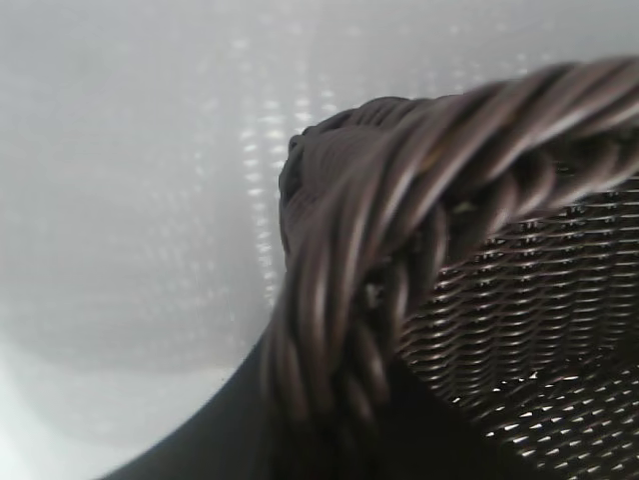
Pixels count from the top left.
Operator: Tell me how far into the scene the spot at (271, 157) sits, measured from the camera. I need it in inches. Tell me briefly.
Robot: The spot at (271, 157) sits 8.2 in from the camera.
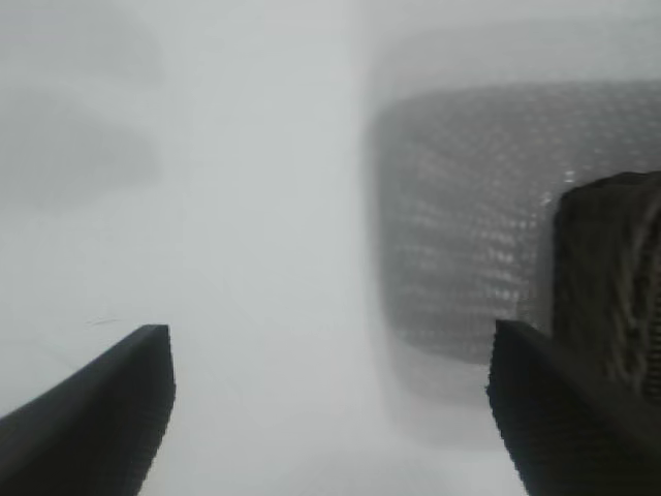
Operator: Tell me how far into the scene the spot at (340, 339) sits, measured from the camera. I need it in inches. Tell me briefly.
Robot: The spot at (340, 339) sits 12.2 in from the camera.
